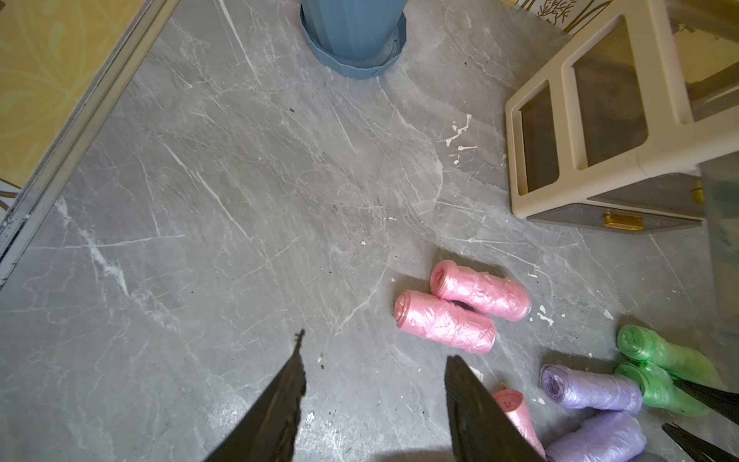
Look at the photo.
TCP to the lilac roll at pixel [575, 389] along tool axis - 10.4 cm.
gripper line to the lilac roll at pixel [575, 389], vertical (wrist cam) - Down by 17.5 cm.
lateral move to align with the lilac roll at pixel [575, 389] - Right by 21.1 cm.
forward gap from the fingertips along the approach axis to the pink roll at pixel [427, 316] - 12.2 cm.
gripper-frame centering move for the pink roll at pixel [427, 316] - Right by 5.4 cm; down by 9.8 cm.
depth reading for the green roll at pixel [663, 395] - 29.2 cm.
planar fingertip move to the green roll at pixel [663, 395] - Right by 32.9 cm; down by 20.5 cm.
